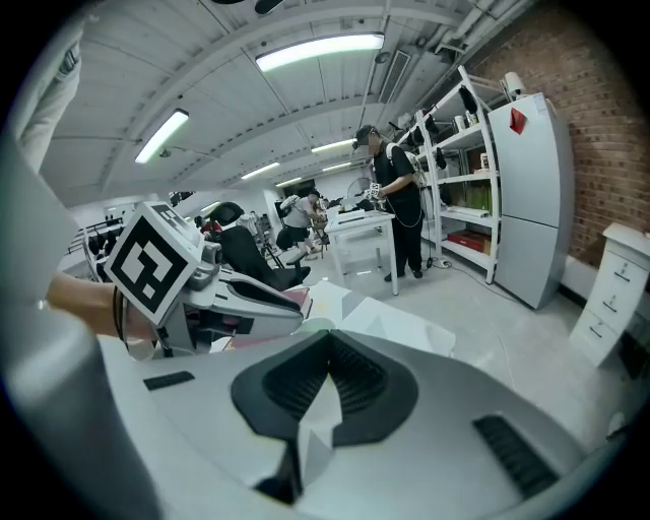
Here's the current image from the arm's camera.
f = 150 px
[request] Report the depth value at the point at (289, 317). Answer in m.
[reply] 0.15 metres
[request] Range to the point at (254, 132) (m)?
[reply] 2.33 metres
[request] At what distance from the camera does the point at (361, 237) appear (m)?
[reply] 1.57 metres
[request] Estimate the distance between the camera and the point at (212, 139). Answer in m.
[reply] 2.07 metres
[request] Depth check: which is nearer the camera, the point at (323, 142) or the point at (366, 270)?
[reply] the point at (366, 270)
